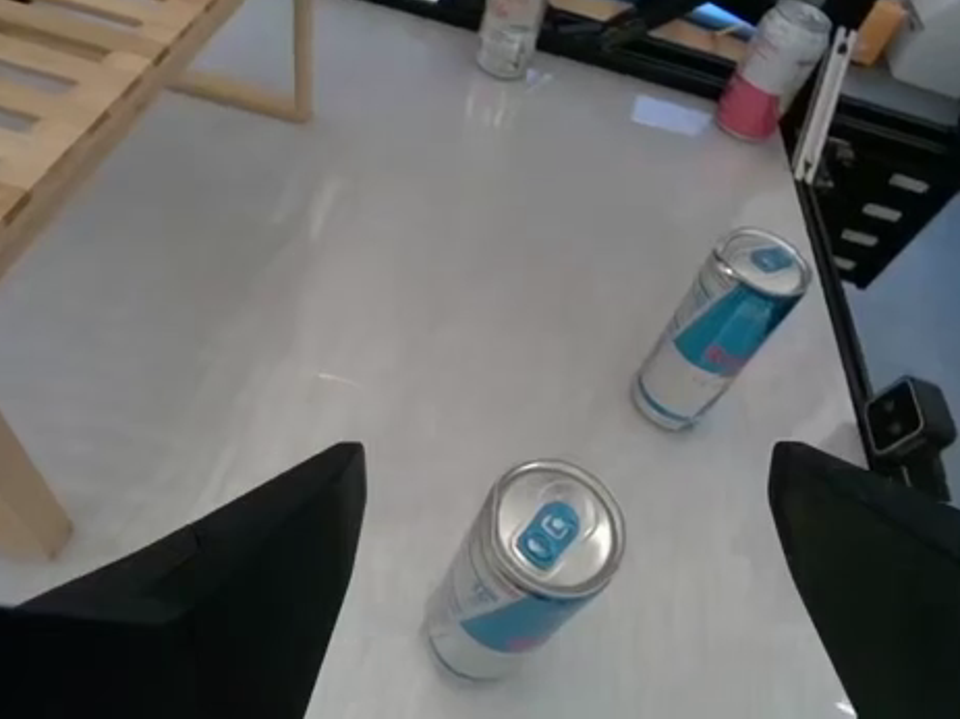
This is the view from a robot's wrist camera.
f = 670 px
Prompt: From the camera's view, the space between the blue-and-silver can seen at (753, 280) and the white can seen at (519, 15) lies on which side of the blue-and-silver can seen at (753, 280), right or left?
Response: Left.

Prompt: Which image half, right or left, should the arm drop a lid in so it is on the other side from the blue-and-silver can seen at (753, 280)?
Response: Left.

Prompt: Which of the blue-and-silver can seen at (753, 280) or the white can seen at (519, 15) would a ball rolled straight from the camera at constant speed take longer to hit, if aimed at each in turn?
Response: The white can.

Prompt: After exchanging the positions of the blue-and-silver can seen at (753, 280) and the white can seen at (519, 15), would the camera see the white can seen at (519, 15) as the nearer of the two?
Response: Yes.

